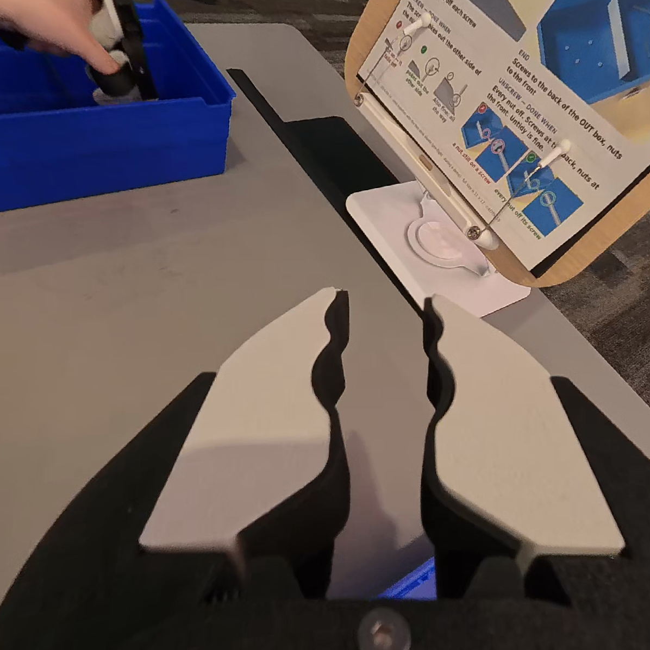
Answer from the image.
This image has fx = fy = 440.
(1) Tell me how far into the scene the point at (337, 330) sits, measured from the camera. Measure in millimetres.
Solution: Roughly 123 millimetres.
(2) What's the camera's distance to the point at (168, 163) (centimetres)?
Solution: About 51 centimetres.
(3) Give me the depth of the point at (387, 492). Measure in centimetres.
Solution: 36 centimetres.
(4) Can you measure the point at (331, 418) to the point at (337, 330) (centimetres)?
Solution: Looks like 4 centimetres.
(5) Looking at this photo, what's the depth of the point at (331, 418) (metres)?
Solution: Somewhere near 0.08 metres.
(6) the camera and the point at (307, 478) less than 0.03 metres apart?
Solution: no
